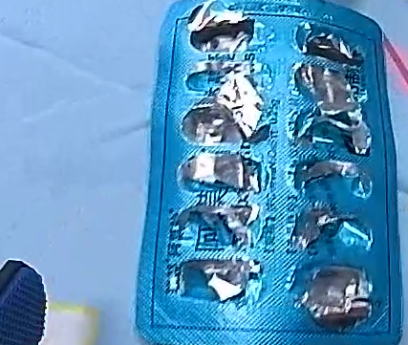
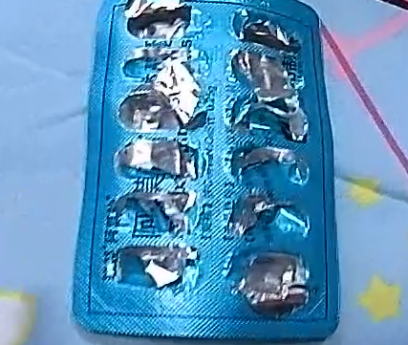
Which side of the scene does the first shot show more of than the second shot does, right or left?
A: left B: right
A
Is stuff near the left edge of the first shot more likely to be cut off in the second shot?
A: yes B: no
A
